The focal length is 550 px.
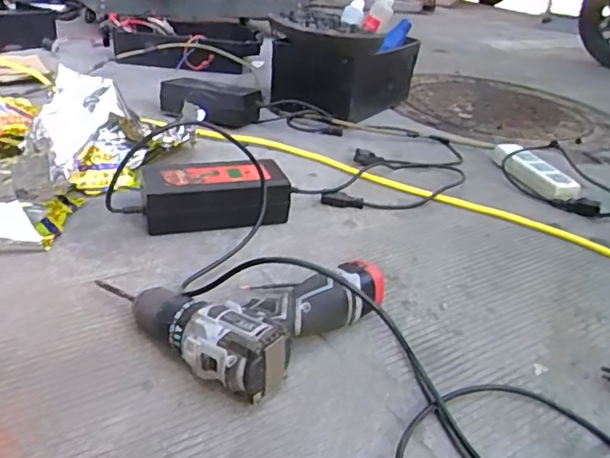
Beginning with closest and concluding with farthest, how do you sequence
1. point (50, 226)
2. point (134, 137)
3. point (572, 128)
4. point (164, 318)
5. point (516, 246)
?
1. point (164, 318)
2. point (50, 226)
3. point (516, 246)
4. point (134, 137)
5. point (572, 128)

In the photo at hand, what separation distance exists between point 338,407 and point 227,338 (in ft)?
0.362

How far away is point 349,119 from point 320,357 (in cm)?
61.4

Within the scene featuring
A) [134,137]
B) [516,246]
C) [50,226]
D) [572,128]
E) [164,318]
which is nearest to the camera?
[164,318]

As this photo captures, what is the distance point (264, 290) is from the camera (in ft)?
1.904

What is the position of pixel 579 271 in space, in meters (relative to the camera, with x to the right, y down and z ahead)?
(0.350, 0.055, 0.700)

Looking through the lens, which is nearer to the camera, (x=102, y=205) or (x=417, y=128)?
(x=102, y=205)

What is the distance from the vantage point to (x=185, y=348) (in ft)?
1.461

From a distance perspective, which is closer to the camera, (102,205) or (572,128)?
(102,205)

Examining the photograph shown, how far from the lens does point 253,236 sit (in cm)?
64.9

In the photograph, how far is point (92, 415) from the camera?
0.421m

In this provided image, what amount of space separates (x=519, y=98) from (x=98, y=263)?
1202 millimetres

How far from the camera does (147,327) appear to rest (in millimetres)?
483

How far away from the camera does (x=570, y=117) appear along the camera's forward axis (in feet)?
4.117

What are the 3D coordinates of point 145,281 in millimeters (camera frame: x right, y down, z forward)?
(-169, 55, 581)

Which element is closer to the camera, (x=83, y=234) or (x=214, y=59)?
(x=83, y=234)

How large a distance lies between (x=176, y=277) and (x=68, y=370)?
0.158 metres

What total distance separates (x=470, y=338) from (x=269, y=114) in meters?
0.663

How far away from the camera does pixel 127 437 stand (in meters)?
0.405

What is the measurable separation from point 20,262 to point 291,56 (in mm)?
633

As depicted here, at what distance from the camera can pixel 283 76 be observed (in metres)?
1.041

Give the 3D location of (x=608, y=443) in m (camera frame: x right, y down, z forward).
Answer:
(0.248, 0.175, 0.448)

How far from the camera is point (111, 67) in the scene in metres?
1.253
